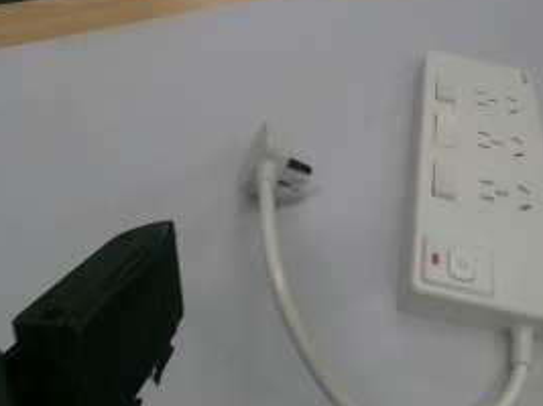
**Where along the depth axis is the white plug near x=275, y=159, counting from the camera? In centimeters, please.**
Roughly 24.2 cm.

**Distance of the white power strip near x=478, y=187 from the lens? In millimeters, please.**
Roughly 251 mm.

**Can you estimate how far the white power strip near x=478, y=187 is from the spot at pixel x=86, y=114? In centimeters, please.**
Roughly 25.5 cm.

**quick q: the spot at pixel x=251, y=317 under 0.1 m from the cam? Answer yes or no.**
No.

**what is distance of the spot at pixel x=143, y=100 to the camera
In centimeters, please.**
Roughly 31.9 cm.

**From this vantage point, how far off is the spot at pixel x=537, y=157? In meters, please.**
Roughly 0.269 m.

